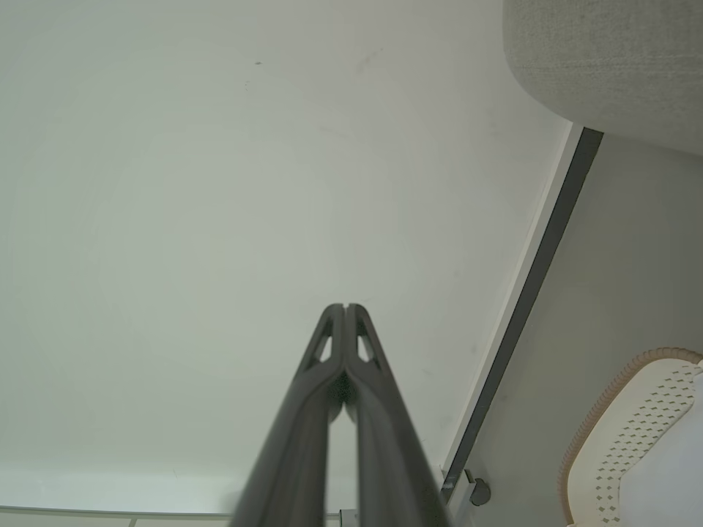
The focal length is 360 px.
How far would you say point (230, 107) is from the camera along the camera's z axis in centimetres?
57.7

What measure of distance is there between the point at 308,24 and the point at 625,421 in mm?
682

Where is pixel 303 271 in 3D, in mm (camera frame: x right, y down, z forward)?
(-97, 17, 715)

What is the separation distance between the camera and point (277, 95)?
576 mm

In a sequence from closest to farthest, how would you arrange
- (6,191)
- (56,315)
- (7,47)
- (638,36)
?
(638,36)
(7,47)
(6,191)
(56,315)

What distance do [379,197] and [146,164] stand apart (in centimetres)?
39.9

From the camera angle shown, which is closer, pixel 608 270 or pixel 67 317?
pixel 608 270

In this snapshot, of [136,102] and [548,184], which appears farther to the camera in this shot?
[548,184]

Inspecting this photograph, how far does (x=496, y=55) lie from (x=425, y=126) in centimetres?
14.7

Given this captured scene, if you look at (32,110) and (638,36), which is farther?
(32,110)

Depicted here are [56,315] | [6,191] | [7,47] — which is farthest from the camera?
[56,315]

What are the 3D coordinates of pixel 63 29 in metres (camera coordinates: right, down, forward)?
(-0.410, -0.334, 0.507)

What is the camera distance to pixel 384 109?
59.6cm

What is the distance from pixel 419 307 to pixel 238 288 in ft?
1.262

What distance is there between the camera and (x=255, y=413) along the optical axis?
88.3cm

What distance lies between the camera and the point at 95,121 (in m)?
0.565

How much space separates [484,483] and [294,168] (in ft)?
3.008

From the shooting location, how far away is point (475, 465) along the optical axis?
38.45 inches

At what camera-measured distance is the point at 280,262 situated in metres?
0.703

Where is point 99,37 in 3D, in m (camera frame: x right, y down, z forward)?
(-0.362, -0.325, 0.517)

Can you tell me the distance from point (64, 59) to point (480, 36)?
2.029ft

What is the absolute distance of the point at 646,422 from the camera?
0.418 meters

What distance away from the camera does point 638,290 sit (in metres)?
0.539
